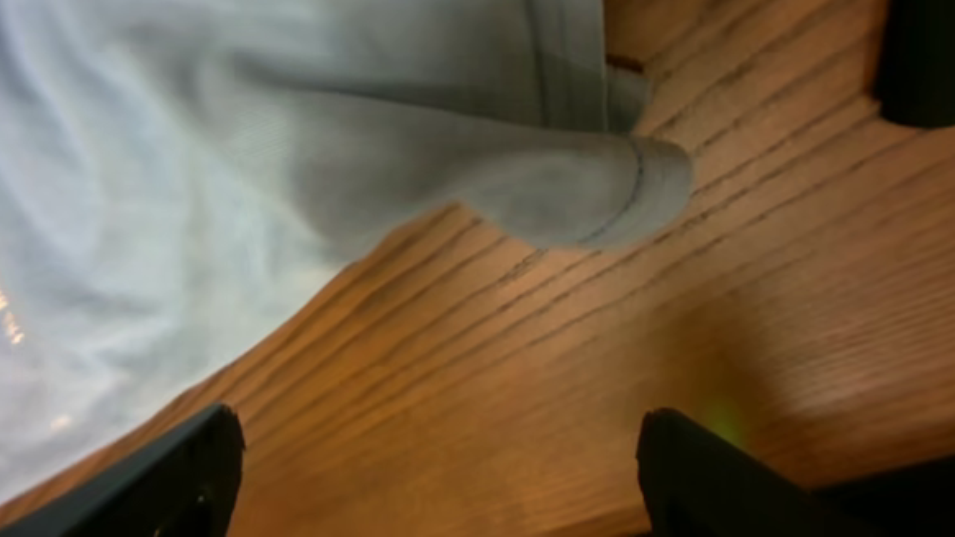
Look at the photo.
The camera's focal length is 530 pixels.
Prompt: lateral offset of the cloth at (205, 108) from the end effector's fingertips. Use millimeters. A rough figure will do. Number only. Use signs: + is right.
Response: -64

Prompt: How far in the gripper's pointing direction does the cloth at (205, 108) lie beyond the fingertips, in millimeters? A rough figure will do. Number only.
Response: 73

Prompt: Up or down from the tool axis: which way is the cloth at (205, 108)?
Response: up

